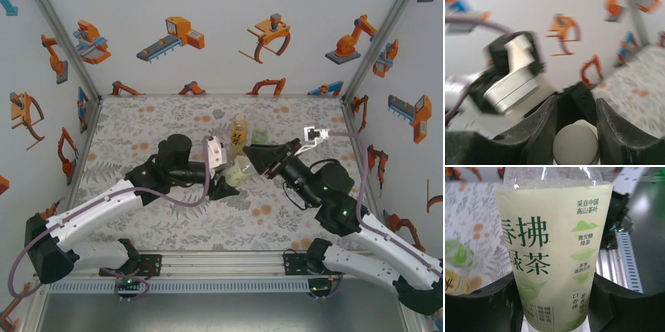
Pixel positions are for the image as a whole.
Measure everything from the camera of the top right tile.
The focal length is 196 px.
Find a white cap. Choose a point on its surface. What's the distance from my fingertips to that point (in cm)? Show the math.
Where the fingertips would meet: at (577, 101), depth ≈ 14.9 cm
White cap: at (575, 149), depth ≈ 11.5 cm
Ahead = object depth - fingertip depth = 11.5 - 14.9 = -3.4 cm
Right of the fingertips ≈ 0.0 cm
Down from the fingertips ≈ 2.4 cm
Total distance = sqrt(ahead^2 + right^2 + down^2) = sqrt((-3.4)^2 + 0.0^2 + 2.4^2) = 4.2 cm
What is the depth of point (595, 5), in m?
0.867
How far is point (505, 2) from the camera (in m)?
0.702
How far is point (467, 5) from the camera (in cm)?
65.2
